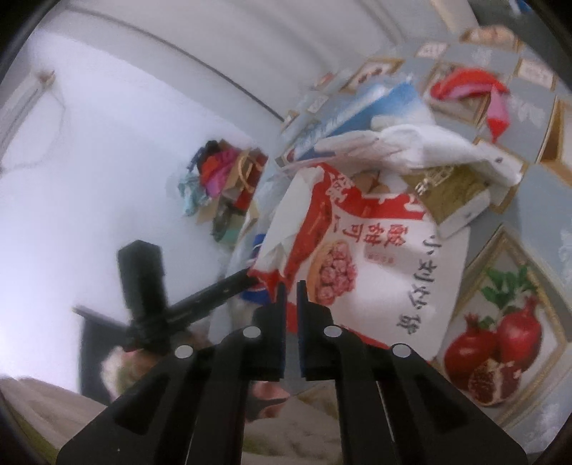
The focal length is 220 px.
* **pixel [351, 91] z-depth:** 338mm
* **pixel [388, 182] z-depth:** 202mm
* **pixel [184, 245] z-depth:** 1134mm
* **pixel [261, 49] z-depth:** 823mm
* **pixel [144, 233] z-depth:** 990mm
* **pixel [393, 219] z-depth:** 183mm
